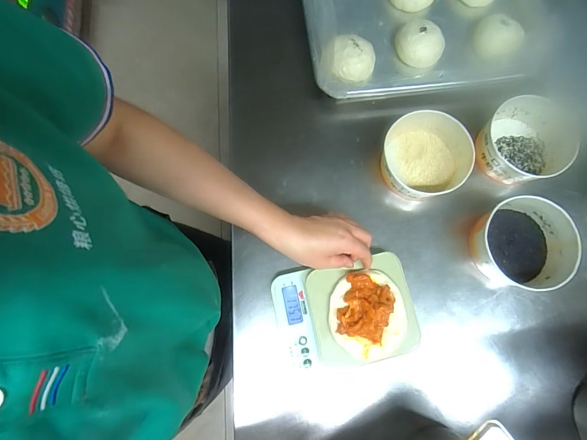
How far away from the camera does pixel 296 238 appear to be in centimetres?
40.0

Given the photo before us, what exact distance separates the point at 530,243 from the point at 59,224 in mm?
568

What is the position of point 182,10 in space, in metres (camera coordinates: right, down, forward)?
(-0.534, -1.021, 1.605)

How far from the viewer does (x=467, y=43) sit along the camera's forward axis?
0.558 meters

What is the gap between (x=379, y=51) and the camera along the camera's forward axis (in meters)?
0.567

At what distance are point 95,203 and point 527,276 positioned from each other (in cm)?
55.0

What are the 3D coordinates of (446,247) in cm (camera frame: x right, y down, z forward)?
(24.4, 4.3, 50.4)

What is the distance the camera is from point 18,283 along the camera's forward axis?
0.537ft

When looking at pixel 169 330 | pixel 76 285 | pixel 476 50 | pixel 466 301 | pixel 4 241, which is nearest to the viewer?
pixel 4 241

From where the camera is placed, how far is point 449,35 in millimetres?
559

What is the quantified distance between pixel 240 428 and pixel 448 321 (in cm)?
32.9

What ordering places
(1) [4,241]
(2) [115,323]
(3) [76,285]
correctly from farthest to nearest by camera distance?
(2) [115,323] > (3) [76,285] > (1) [4,241]

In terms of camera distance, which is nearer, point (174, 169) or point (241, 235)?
point (174, 169)

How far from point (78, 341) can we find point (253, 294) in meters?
0.321

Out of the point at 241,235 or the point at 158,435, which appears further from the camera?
the point at 241,235

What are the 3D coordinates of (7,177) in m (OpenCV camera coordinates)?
(-0.140, -0.022, 0.174)

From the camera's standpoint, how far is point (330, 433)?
0.459 m

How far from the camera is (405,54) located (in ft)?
1.740

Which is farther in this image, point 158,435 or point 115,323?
point 158,435

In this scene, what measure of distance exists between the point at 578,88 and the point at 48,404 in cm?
71.6

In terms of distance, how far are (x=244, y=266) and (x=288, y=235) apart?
0.466 ft

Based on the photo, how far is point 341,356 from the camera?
0.461 meters

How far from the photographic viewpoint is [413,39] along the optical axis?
520mm
